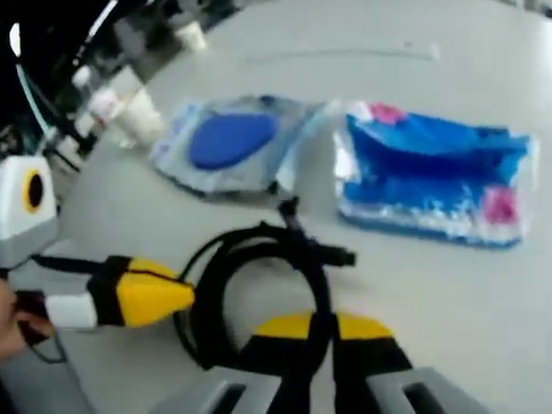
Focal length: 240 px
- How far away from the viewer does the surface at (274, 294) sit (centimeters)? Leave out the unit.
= 14.9
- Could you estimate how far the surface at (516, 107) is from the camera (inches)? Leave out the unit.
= 5.3
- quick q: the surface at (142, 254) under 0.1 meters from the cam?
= no
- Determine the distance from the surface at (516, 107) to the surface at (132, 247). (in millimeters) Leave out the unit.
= 428
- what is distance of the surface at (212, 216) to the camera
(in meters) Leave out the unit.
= 0.203
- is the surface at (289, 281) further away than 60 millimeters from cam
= yes
